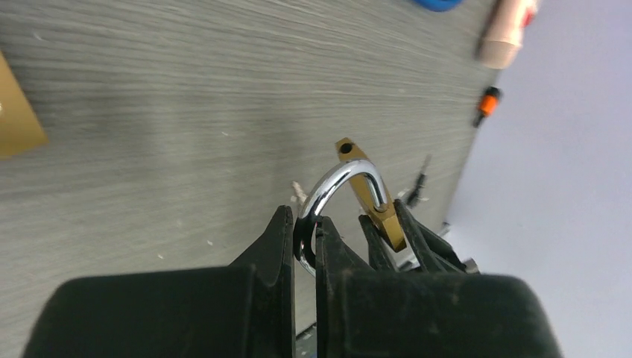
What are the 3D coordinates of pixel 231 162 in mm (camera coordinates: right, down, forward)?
(-56, -12, 212)

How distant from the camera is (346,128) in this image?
0.975 ft

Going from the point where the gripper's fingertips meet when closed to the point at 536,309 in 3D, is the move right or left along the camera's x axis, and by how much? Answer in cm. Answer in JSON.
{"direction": "right", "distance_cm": 2.6}

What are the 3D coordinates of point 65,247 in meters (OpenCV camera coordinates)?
(-0.123, 0.033, 0.156)

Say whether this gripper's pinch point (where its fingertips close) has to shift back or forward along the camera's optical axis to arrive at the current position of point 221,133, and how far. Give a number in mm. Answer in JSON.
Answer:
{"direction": "forward", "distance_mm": 49}

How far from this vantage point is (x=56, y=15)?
0.402 ft

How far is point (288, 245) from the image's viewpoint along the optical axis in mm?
103

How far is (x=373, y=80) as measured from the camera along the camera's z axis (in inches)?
11.77

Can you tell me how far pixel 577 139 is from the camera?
578 millimetres

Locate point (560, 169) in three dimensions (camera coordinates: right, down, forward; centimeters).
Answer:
(46.2, -1.9, 60.1)

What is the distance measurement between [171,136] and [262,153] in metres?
0.069

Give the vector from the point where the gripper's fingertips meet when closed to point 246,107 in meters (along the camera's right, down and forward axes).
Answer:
(-0.041, -0.064, 0.055)

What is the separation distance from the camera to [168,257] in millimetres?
204

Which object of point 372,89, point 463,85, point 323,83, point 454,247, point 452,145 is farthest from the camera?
point 454,247

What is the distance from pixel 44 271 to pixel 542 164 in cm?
73.9

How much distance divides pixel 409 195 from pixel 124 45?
41.9 cm

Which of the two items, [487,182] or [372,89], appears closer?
[372,89]

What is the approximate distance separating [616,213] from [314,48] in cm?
64.4

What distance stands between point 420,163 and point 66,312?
47.3cm

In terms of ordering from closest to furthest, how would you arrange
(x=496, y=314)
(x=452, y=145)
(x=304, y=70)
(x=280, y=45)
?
(x=496, y=314), (x=280, y=45), (x=304, y=70), (x=452, y=145)

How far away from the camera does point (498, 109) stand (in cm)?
65.1

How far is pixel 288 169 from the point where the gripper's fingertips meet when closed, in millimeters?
113

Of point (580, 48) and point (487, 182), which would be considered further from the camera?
point (487, 182)

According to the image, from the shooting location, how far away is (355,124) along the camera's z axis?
30.4 centimetres

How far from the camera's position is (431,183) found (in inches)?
21.37

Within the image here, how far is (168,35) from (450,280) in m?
0.168

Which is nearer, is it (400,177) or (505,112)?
(400,177)
